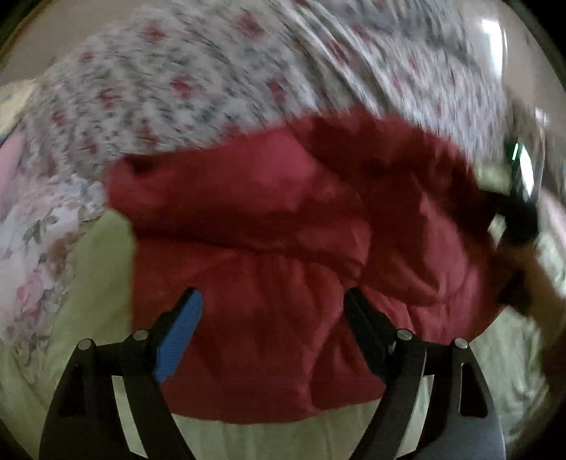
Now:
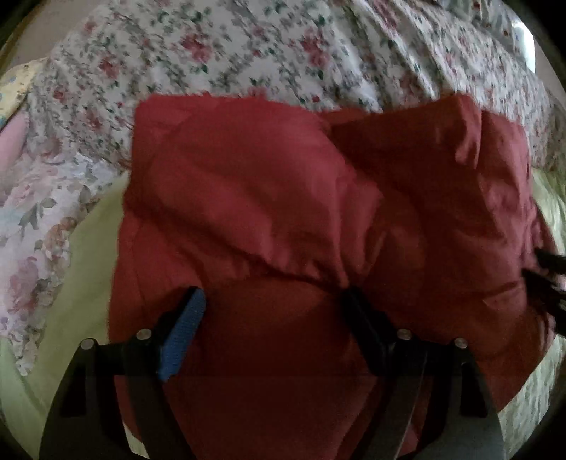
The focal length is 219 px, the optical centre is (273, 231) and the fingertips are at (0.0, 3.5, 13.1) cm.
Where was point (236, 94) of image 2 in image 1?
[214, 128]
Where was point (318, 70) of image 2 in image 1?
[280, 106]
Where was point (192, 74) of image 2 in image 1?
[179, 110]
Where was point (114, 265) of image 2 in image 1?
[117, 272]
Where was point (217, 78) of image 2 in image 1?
[199, 114]
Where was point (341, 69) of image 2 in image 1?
[299, 104]
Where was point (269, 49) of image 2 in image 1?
[241, 90]
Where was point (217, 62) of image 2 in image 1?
[199, 100]
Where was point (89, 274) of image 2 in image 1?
[94, 282]
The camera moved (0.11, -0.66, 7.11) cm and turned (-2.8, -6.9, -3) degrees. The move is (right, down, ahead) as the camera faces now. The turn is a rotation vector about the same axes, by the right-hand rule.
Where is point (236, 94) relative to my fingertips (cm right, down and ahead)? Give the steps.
In image 1: (214, 128)
Lens distortion: too large to triangulate
Depth ~ 23.6 cm
Right of the camera ~ -4.7 cm
Down from the camera ~ -17.4 cm
From the fingertips = (right, down, depth) - fingertips = (-4.7, -17.4, 23.6) - (0.0, 3.5, 13.1) = (-4.7, -20.9, 10.5) cm
Between the fingers? no
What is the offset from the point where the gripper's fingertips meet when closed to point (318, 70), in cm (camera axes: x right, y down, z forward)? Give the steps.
In image 1: (280, 106)
Lens distortion: too large to triangulate
Depth ~ 20.9 cm
Right of the camera ~ 5.4 cm
Down from the camera ~ -19.6 cm
From the fingertips = (right, down, depth) - fingertips = (5.4, -19.6, 20.9) - (0.0, 3.5, 13.1) = (5.4, -23.1, 7.8) cm
Between the fingers? no
